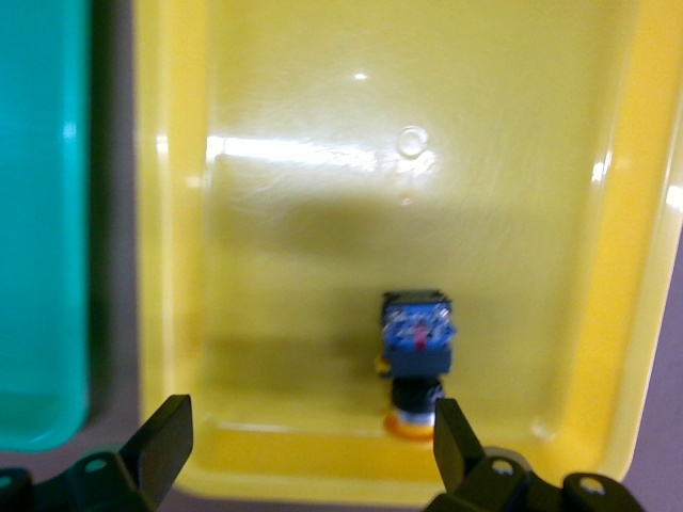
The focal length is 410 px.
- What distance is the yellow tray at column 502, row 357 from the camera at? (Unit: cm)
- Approx. 24 cm
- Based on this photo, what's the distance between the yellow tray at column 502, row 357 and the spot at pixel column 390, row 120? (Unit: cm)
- Approx. 15 cm
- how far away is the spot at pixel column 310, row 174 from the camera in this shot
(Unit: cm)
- Approx. 22 cm
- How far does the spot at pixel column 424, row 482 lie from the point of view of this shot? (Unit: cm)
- Approx. 23 cm
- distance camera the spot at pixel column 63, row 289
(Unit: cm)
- Approx. 21 cm
